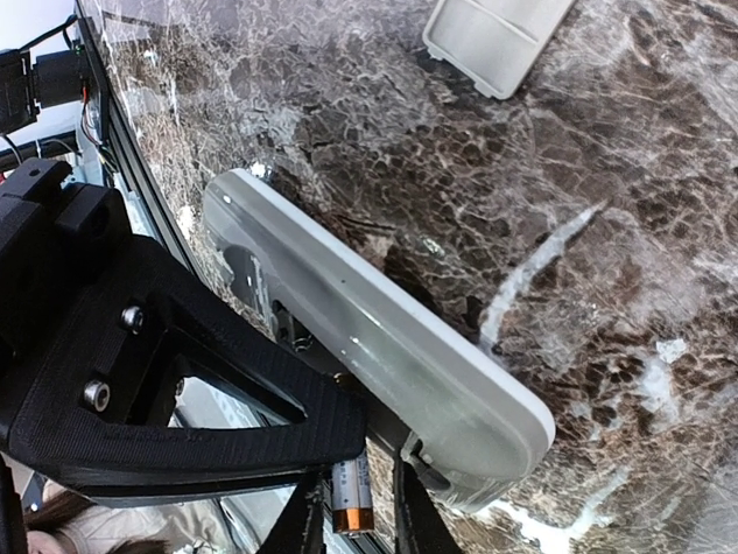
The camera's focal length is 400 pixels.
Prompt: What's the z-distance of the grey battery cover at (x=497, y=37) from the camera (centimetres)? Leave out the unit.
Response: 6.3

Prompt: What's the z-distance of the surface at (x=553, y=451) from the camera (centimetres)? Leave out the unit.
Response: 8.7

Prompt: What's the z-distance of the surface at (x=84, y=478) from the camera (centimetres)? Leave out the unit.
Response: 6.4

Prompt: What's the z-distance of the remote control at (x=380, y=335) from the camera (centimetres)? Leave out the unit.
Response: 9.0

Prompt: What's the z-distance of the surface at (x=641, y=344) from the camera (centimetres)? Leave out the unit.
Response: 6.5

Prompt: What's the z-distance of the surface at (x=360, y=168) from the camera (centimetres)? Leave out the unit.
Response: 10.4

